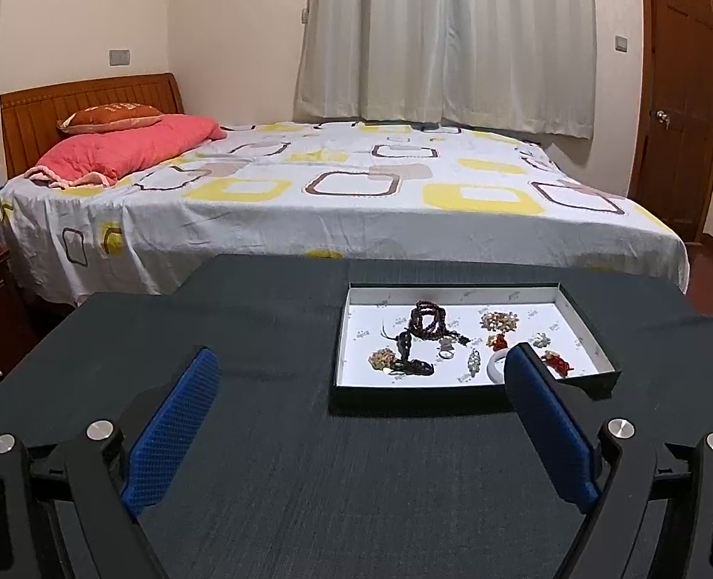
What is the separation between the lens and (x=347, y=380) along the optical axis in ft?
1.389

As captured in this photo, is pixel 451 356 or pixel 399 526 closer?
pixel 399 526

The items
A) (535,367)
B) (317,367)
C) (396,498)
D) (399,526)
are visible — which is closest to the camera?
(535,367)

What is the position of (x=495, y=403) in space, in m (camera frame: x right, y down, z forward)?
(0.144, 0.122, 0.377)

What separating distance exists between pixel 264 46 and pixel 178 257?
1.631 meters

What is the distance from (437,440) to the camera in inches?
13.75

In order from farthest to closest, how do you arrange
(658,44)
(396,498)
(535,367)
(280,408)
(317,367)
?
1. (658,44)
2. (317,367)
3. (280,408)
4. (396,498)
5. (535,367)

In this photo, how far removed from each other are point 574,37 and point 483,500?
217.7 cm

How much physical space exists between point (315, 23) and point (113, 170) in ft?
4.376

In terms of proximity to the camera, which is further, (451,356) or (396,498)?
(451,356)

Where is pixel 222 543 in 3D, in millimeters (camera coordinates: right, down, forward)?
(-106, 208, 249)

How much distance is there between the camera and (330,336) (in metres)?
0.495

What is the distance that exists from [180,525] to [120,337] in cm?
31.0

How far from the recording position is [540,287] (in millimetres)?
535

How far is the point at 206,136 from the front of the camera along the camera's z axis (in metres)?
1.535

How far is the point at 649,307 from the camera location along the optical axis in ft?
1.726

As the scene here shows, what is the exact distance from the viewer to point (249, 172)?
1.034m

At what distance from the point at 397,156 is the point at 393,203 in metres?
0.519

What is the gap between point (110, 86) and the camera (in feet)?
4.636

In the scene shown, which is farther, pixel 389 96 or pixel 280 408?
pixel 389 96

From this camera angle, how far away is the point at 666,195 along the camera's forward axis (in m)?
1.848

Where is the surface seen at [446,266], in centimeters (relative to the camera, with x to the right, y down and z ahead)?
(16.5, -4.2, 69.5)

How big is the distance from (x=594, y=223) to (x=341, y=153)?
33.07 inches
